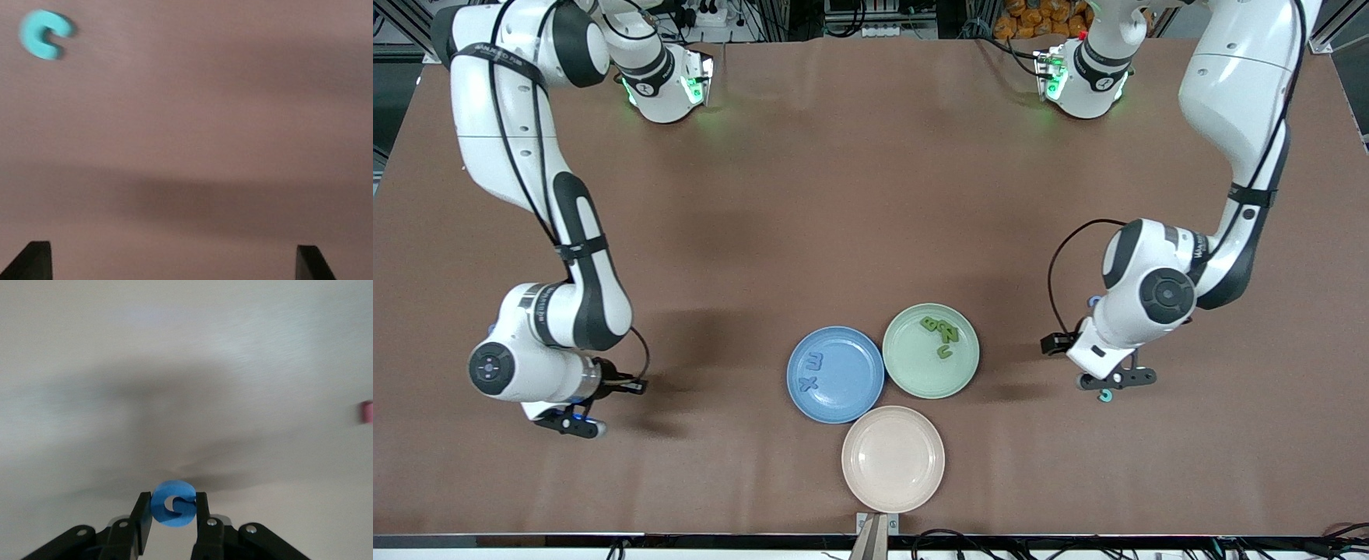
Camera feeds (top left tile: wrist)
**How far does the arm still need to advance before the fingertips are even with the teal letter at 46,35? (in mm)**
68

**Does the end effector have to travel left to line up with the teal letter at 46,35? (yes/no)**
Yes

